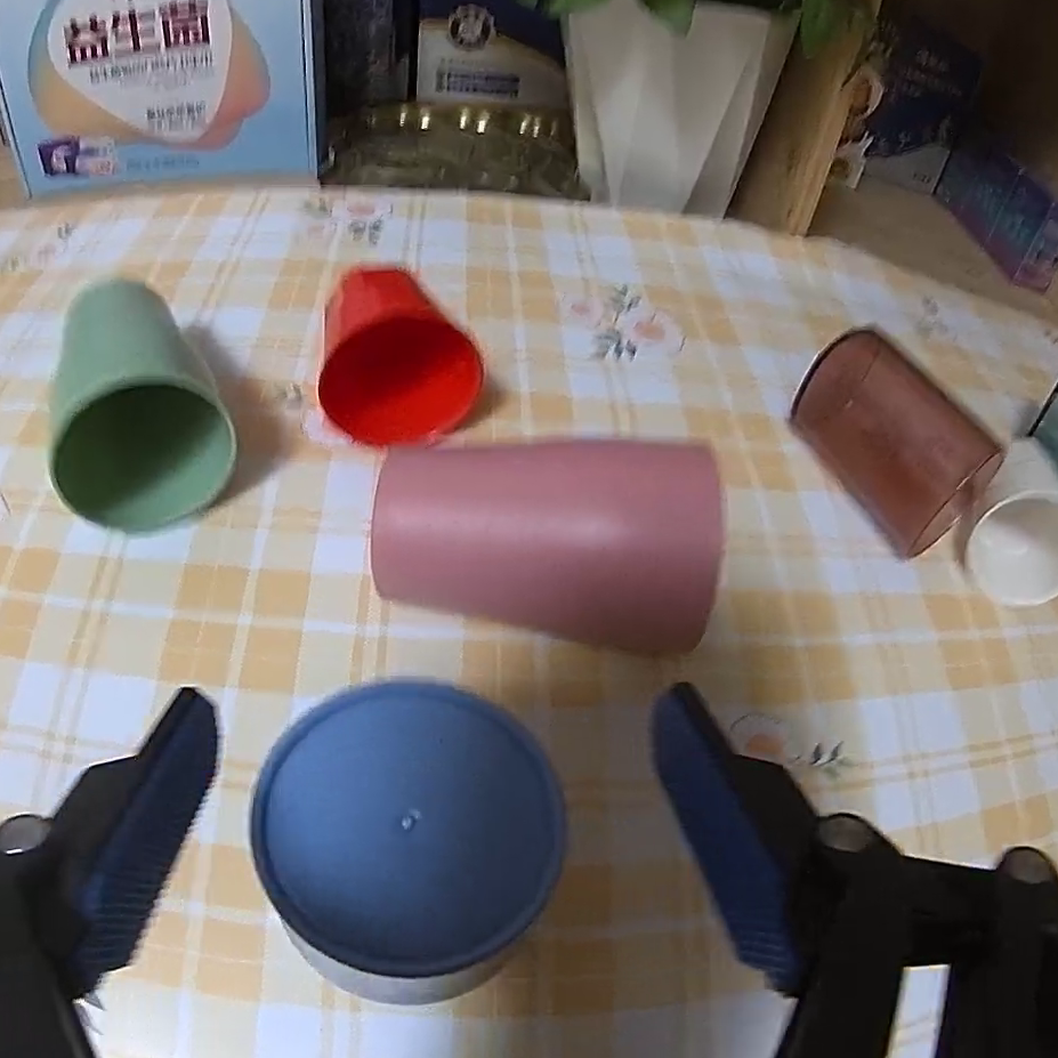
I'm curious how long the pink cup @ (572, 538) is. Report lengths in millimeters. 104 mm
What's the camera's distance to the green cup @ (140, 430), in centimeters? 28.0 cm
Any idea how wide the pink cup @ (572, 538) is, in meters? 0.059 m
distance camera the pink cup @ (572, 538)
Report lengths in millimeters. 199 mm
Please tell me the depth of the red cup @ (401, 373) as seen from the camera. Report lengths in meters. 0.307 m
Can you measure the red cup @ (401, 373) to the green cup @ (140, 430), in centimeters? 11.6 cm
